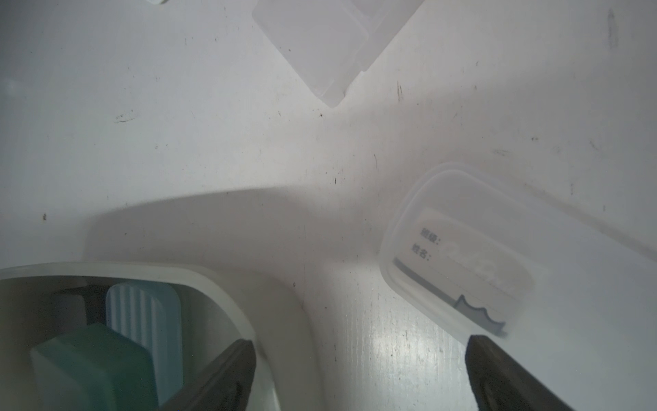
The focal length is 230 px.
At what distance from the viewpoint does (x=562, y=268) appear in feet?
0.354

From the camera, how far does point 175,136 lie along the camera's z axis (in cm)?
20.3

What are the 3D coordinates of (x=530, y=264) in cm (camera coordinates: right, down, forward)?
(9.4, 2.4, 11.1)

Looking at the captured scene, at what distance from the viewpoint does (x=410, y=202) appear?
0.136 meters

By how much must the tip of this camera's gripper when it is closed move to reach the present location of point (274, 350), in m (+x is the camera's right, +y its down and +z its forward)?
(-0.034, 0.012, 0.016)

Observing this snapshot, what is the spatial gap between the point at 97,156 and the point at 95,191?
0.035m

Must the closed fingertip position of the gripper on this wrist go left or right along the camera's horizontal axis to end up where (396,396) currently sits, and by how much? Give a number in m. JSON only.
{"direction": "right", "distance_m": 0.033}

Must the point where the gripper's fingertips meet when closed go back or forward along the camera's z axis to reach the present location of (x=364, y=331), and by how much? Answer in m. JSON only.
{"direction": "forward", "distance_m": 0.054}

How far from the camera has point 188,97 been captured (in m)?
0.196

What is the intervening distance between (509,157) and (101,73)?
1.200 feet

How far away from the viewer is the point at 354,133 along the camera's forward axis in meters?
0.148

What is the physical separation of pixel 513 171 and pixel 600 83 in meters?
0.050

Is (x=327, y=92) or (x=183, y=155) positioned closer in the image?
(x=327, y=92)

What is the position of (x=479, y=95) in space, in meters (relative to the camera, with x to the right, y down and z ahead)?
(0.078, -0.058, 0.125)

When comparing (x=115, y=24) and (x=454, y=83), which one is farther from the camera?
(x=115, y=24)

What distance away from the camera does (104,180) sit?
238 mm

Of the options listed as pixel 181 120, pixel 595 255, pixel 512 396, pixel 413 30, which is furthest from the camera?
pixel 181 120

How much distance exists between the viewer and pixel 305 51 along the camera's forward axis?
15.6cm

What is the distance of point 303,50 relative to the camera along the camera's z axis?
15.7 centimetres

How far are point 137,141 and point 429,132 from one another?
0.259 m

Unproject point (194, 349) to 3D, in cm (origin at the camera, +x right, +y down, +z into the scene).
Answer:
(-12.2, 11.2, 19.8)

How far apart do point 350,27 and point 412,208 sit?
4.42 inches

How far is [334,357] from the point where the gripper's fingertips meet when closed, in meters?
0.075

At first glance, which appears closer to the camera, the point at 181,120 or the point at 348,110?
the point at 348,110

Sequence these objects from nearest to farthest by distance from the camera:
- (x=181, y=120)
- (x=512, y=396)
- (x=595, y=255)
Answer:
(x=512, y=396) < (x=595, y=255) < (x=181, y=120)

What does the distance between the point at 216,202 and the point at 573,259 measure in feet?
0.740

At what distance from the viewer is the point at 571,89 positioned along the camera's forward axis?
0.365 ft
